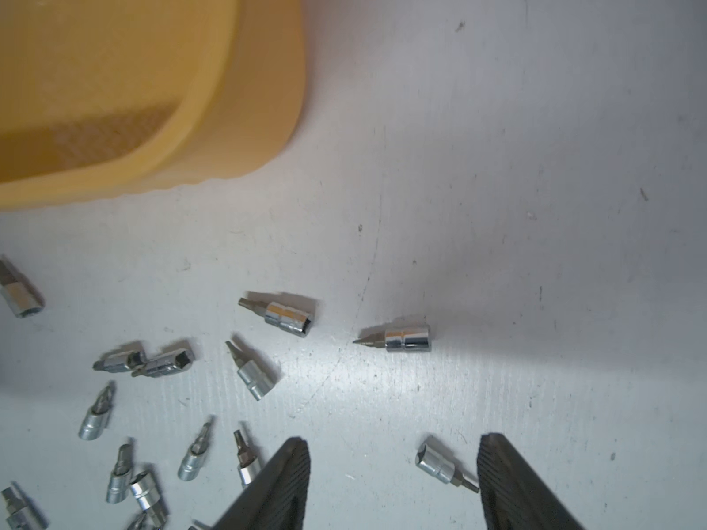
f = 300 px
> In which direction and by how much should the end effector translate sideways to align with the shallow yellow plastic storage box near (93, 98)?
1) 0.137 m right
2) 0.137 m left
2
> Along the gripper's pointing direction, how far is the fingertip plane from the shallow yellow plastic storage box?
1) 0.143 m
2) 0.050 m
3) 0.101 m
4) 0.071 m
3
